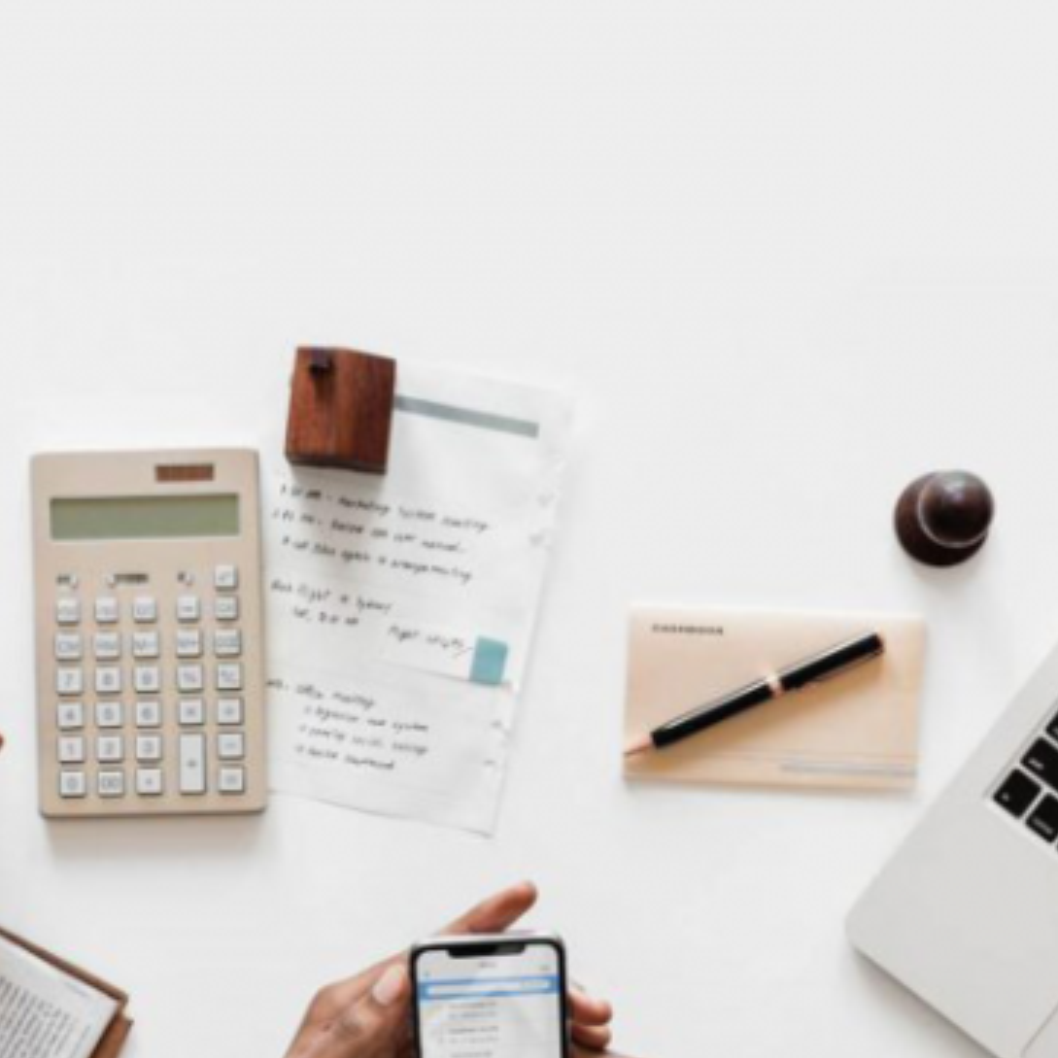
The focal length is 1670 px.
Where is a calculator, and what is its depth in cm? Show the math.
Pixel: (150, 633)
Opposite edges: (144, 453), (153, 814)
Size in pixels = sqrt((153 - 144)**2 + (814 - 453)**2) = 361 px
Actual size ~ 17.3 cm
Depth = focal length * actual size / size in pixels = 1670 * 17.3 / 361 = 80.0 cm
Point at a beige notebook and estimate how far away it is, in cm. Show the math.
Pixel: (785, 727)
Opposite edges: (628, 680), (916, 715)
Size in pixels = sqrt((916 - 628)**2 + (715 - 680)**2) = 290 px
Actual size ~ 14.1 cm
Depth = focal length * actual size / size in pixels = 1670 * 14.1 / 290 = 81.2 cm
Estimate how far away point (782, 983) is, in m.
0.81
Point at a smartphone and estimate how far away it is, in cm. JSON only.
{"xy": [488, 1056], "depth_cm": 74.3}
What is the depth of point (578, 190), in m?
0.83
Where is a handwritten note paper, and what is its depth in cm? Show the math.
Pixel: (412, 601)
Opposite edges: (359, 805), (476, 380)
Size in pixels = sqrt((476 - 359)**2 + (805 - 380)**2) = 441 px
Actual size ~ 21.5 cm
Depth = focal length * actual size / size in pixels = 1670 * 21.5 / 441 = 81.4 cm
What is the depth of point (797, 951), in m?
0.81
